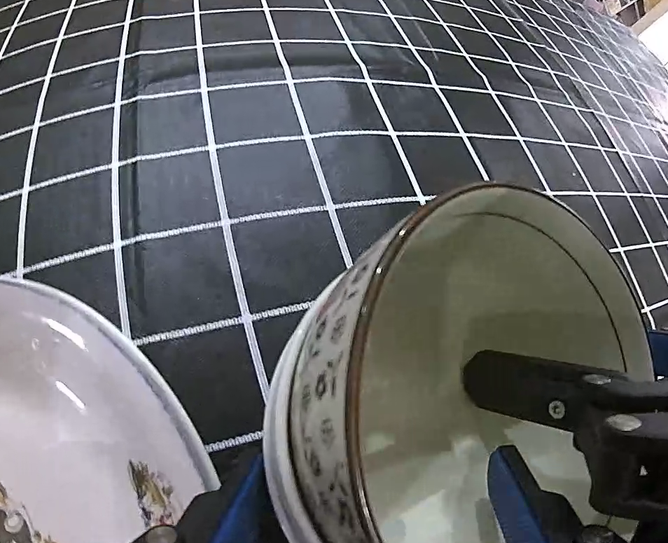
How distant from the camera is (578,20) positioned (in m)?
0.448

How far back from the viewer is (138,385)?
0.105 m

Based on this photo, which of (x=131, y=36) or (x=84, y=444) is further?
(x=131, y=36)

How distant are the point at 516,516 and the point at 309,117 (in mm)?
209

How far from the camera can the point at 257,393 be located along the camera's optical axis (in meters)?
0.156

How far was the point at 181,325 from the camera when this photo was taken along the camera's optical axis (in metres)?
0.161

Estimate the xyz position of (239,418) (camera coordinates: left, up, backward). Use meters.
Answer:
(0.036, -0.053, -0.150)

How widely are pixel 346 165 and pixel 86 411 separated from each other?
6.42 inches

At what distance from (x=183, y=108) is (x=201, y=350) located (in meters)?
0.132

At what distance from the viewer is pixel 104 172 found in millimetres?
183

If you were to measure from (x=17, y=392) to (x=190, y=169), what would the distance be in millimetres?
125

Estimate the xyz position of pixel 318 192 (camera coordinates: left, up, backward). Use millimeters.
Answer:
(8, 38, -204)

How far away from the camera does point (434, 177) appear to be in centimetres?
22.7

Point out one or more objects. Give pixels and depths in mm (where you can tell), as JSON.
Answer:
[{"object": "black tablecloth", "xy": [232, 148], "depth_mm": 204}, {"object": "white plate", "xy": [1, 429]}, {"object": "bowl", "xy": [442, 324]}]

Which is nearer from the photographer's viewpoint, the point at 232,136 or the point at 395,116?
the point at 232,136

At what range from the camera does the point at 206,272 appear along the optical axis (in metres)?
0.173

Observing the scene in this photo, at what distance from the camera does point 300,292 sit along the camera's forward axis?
0.586 feet

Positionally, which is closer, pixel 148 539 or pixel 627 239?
pixel 148 539
